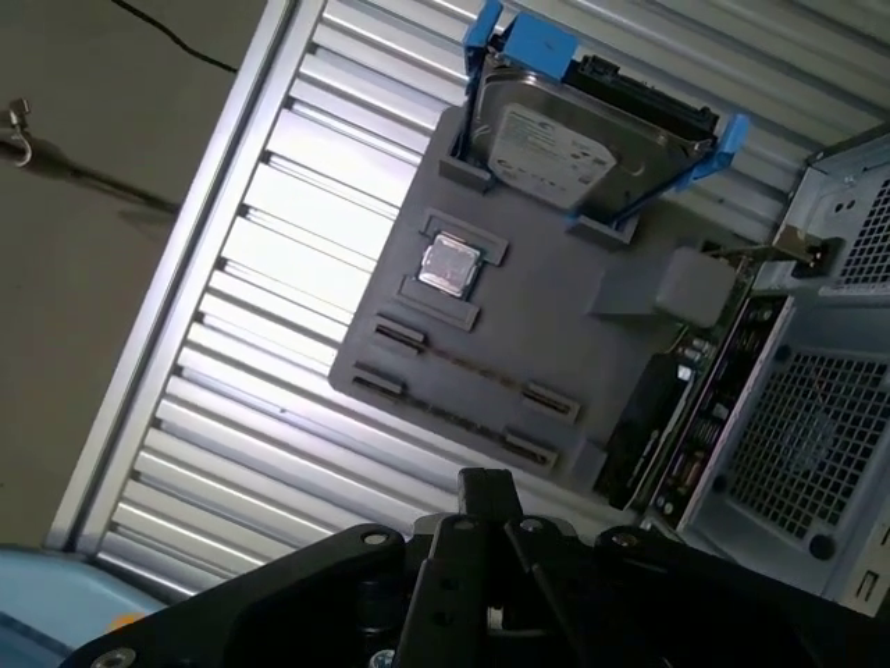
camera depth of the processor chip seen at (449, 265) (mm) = 356
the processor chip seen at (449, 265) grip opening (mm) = 36
